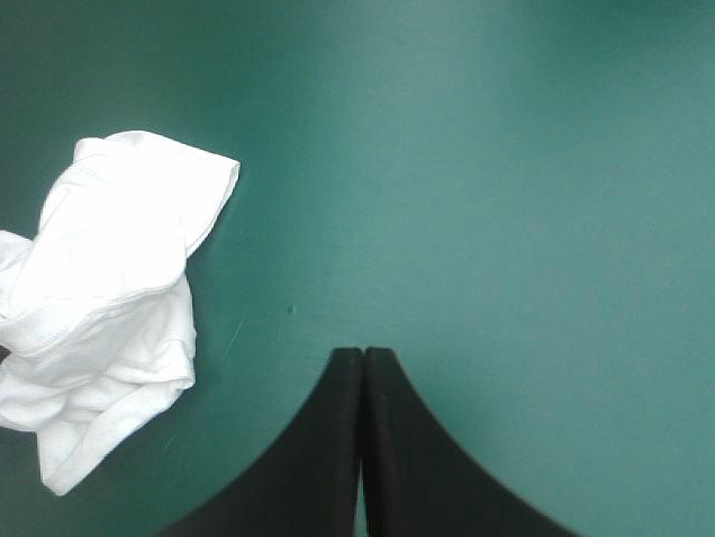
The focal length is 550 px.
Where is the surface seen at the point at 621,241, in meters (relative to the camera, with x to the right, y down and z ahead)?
(0.169, -0.018, 0.359)

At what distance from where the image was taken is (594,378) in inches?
13.56

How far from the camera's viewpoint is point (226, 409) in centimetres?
36.6

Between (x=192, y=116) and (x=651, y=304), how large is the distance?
340 mm

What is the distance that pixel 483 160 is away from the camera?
380 millimetres

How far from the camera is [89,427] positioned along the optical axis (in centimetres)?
35.2

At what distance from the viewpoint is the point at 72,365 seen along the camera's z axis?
0.331 meters

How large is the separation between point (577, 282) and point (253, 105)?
0.258 meters

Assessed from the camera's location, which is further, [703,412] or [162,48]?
[162,48]

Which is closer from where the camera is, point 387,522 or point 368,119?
point 387,522

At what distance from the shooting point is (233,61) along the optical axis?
418 millimetres

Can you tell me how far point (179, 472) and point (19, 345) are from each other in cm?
12.5

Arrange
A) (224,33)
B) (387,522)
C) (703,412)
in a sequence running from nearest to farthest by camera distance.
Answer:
(387,522)
(703,412)
(224,33)

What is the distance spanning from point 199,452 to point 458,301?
0.192m

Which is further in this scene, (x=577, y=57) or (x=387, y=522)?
(x=577, y=57)

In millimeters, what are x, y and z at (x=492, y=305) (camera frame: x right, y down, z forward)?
(87, 24, 360)

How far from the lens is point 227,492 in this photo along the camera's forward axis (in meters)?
0.070

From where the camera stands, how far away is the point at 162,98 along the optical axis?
41.9 centimetres

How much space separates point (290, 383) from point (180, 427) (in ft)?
0.251

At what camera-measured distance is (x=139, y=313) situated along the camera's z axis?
34.8cm

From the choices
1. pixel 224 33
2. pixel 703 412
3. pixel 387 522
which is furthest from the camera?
pixel 224 33

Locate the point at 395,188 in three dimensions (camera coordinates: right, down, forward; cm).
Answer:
(2.6, -5.6, 38.3)

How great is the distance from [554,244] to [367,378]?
11.46 inches
